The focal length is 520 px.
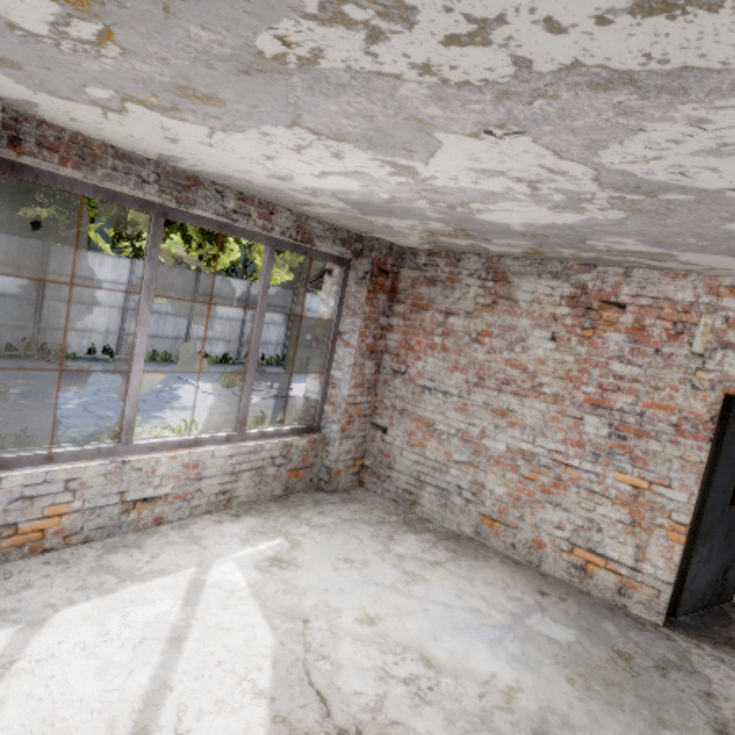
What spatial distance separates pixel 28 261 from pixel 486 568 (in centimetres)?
1719

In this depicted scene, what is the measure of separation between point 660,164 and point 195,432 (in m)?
10.8

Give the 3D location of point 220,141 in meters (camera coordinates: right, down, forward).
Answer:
(-0.92, -1.40, 3.18)

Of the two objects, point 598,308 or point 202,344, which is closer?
point 598,308

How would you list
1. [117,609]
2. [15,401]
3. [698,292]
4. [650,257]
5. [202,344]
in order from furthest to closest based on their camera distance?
[202,344], [15,401], [698,292], [650,257], [117,609]

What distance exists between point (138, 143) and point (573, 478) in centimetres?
494

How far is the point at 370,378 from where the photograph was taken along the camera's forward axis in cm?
674

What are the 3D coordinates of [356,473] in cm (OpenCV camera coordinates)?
(-17, 140, 694)

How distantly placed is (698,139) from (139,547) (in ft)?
15.3

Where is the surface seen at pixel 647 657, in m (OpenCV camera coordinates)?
(2.26, 2.35, 4.40)

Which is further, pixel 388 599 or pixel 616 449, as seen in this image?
pixel 616 449

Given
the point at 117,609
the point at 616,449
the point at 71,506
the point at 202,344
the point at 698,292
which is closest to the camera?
the point at 117,609

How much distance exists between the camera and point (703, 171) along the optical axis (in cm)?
231

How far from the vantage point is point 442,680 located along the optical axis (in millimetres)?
3594

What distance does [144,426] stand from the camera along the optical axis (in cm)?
1171

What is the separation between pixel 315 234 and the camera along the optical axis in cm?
565

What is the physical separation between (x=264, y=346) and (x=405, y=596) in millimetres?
21614

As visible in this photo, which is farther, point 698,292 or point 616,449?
point 616,449

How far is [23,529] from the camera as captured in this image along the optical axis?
3880 millimetres

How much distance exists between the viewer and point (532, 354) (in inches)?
224

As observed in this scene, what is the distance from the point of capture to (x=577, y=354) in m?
5.43

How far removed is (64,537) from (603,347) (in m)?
5.16

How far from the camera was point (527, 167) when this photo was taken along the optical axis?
2.67 meters
